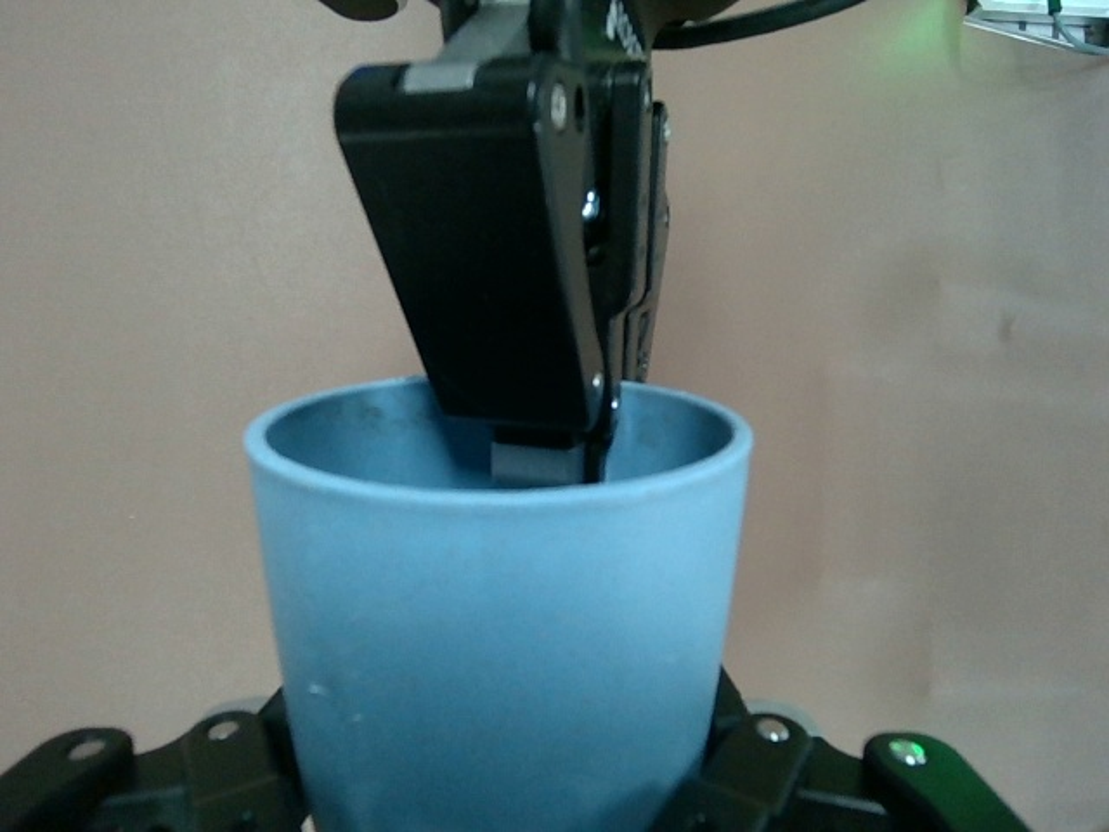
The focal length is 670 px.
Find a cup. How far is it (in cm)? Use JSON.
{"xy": [498, 650], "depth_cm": 8.1}
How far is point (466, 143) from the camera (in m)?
0.076
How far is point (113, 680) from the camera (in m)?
0.401
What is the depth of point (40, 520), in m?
0.396
